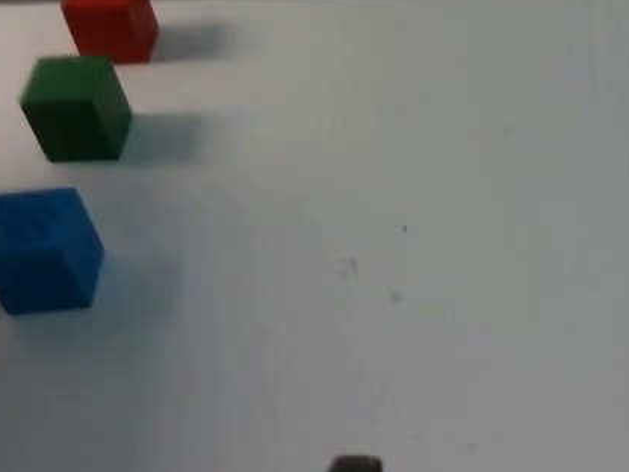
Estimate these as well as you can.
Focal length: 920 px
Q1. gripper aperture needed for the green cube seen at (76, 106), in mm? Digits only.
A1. 71

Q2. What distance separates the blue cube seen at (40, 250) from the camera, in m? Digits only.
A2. 0.512

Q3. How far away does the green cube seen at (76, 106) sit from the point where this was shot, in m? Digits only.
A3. 0.605

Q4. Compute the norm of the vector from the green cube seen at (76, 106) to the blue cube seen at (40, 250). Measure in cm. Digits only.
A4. 13.4

